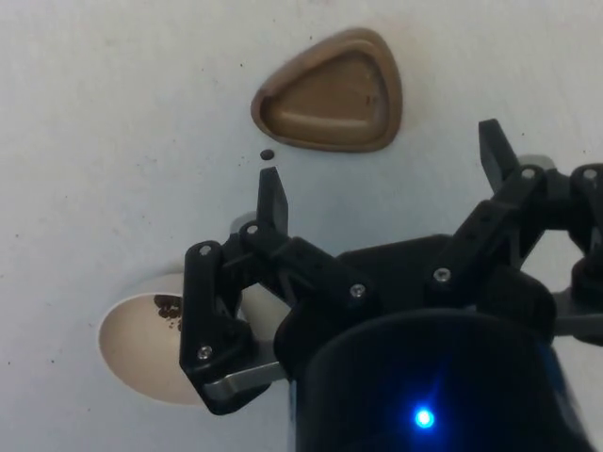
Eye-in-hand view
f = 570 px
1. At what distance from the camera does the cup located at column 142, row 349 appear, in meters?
roughly 0.479 m
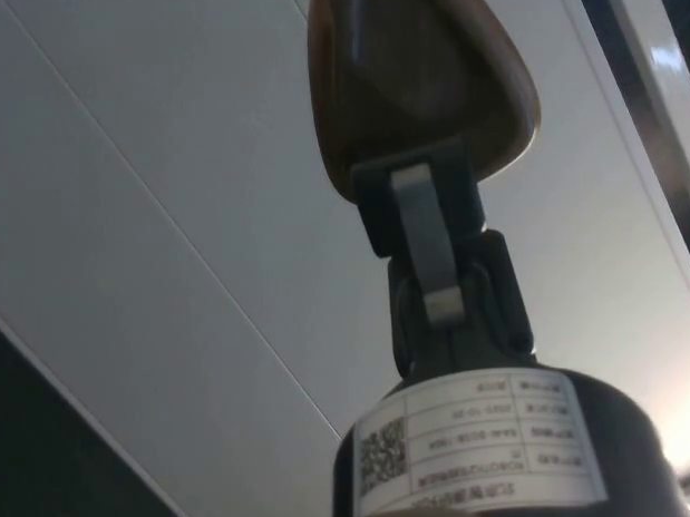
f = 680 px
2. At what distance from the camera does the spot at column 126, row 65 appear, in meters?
roughly 1.196 m
